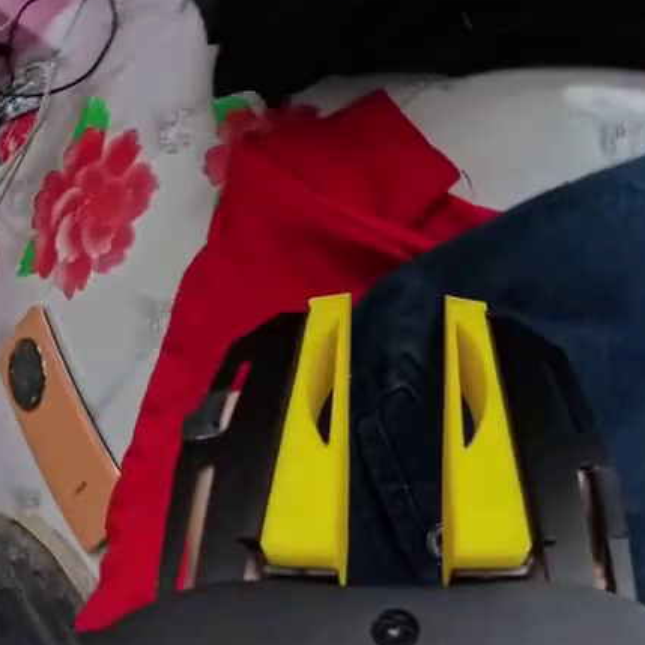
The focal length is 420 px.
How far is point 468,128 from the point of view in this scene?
0.24 m

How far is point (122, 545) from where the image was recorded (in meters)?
0.25

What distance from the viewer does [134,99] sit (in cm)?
33.0

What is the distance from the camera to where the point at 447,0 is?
192 millimetres

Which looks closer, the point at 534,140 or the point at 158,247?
the point at 534,140

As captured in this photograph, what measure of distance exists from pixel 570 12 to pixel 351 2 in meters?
0.14

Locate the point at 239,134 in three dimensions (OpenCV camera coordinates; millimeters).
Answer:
(-62, -131, 285)

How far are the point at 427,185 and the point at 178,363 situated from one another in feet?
0.60

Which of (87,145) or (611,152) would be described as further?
(87,145)

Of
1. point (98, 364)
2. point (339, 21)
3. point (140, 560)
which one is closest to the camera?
point (339, 21)

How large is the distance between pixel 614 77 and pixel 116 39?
457 millimetres

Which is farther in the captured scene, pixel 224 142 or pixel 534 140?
pixel 224 142

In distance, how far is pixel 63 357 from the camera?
0.32 meters

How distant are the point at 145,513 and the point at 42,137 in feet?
1.24

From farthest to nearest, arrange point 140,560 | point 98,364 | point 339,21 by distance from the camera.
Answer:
point 98,364 → point 140,560 → point 339,21

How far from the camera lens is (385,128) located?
0.23 metres

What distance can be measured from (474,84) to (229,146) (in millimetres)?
174

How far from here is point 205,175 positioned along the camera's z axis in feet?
0.95

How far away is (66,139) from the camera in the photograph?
358mm

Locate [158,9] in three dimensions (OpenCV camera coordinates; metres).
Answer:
(-0.179, -0.304, 0.344)

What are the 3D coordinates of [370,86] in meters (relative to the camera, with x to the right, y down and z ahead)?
(0.027, -0.158, 0.257)

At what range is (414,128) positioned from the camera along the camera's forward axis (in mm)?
227

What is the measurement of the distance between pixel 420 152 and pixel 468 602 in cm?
22.1
